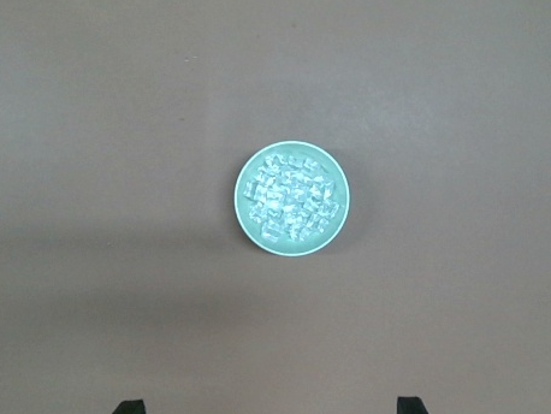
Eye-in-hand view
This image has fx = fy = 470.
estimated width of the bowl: 13.8 centimetres.
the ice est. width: 10.5 centimetres.
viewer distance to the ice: 57.3 centimetres.
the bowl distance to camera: 56.2 centimetres.
